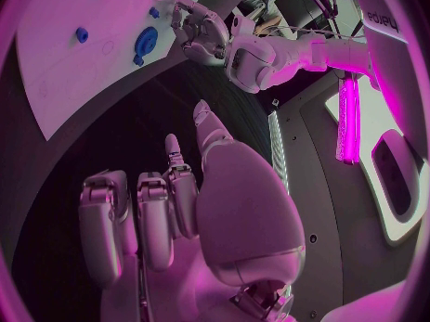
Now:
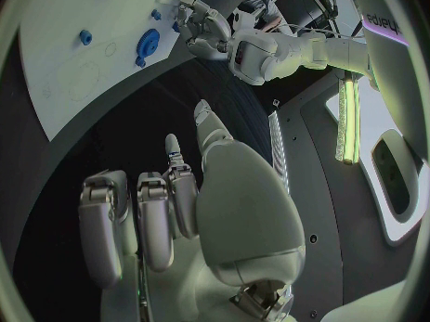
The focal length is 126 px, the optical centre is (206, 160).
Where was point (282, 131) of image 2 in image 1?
[282, 132]
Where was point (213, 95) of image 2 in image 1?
[213, 94]
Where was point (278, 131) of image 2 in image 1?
[278, 133]
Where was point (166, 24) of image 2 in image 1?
[164, 22]
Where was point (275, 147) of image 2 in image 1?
[275, 149]
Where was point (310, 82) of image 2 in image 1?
[310, 81]
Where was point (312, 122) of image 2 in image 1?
[312, 123]
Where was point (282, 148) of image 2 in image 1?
[282, 150]
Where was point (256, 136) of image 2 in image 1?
[256, 137]
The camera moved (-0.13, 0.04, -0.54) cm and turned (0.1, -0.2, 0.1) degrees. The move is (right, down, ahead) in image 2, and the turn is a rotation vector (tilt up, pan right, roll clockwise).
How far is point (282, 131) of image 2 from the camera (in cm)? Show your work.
Match in image 1: (282, 132)
Lens distortion: too large to triangulate
Estimated depth: about 227.2 cm
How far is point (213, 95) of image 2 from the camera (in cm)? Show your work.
Match in image 1: (213, 94)
Lens distortion: too large to triangulate
Estimated depth: about 121.8 cm
